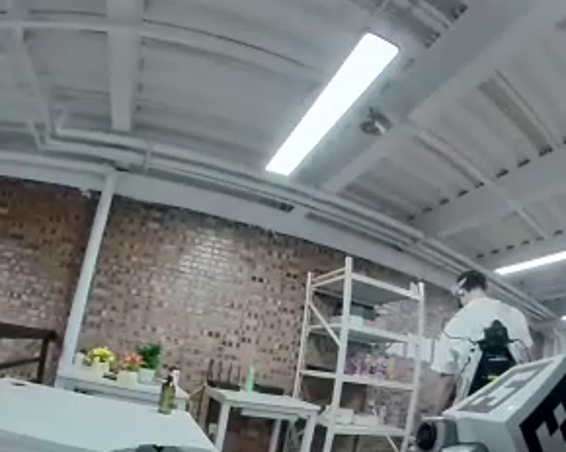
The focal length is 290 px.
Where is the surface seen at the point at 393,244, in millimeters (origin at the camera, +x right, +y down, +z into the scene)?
(1372, 191, 3938)

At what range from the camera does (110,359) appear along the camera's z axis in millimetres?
1488

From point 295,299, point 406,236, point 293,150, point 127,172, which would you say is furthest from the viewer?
point 406,236

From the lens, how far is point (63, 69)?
184.2 cm

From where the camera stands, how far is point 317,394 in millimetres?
2697

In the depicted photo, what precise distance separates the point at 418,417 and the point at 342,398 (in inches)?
47.77

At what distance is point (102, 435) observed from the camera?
0.47 meters

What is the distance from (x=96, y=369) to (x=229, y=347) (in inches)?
49.22

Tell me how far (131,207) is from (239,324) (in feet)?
4.82

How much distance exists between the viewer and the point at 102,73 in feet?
6.48

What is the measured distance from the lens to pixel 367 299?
3.11m

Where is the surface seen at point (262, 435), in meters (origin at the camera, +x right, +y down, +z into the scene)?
(-0.046, 1.841, 2.282)

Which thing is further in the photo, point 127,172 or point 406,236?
point 406,236

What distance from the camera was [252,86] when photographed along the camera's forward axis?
2.28 m

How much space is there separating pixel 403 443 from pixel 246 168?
2832 mm

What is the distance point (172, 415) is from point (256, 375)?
5.711 feet

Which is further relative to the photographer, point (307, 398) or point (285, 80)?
point (307, 398)

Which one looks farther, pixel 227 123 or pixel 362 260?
pixel 362 260

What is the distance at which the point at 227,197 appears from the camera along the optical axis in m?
3.00

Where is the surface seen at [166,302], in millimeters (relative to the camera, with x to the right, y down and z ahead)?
(-955, 637, 2317)

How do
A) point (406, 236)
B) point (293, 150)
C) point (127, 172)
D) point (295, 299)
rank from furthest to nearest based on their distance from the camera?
1. point (406, 236)
2. point (295, 299)
3. point (127, 172)
4. point (293, 150)

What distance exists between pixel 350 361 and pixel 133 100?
276.6 centimetres

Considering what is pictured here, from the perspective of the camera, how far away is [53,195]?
7.122 ft
